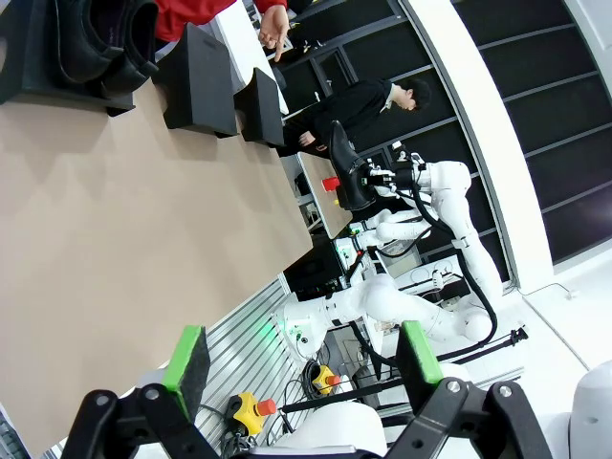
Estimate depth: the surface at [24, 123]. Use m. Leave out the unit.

0.324

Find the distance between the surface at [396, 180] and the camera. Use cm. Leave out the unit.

102.7

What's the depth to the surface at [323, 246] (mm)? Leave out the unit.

2217

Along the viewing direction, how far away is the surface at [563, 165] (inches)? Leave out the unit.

148.6

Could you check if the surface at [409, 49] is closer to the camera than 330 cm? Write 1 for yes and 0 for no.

0

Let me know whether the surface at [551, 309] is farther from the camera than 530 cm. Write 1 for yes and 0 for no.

0

